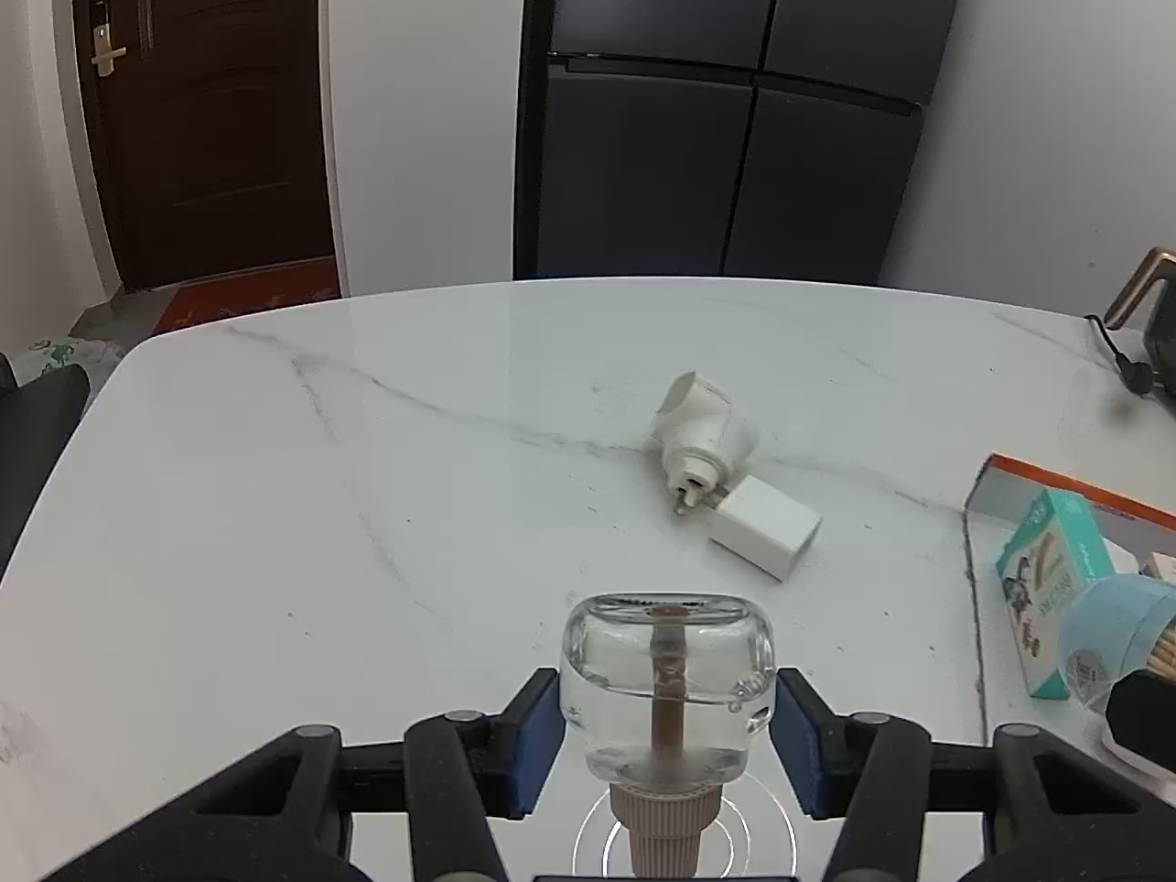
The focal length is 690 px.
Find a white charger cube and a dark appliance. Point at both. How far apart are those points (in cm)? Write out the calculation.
White charger cube: at (765, 527), depth ≈ 36.3 cm
Dark appliance: at (729, 76), depth ≈ 110.2 cm
Offset in the image plane ≈ 87.3 cm
Depth offset = 110.2 − 36.3 = 73.9 cm
Total distance = √(offset in the image plane² + depth offset²) = √(87.3² + 73.9²) = 114.4 cm
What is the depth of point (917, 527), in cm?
41.8
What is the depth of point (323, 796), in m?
0.076
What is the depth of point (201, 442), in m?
0.388
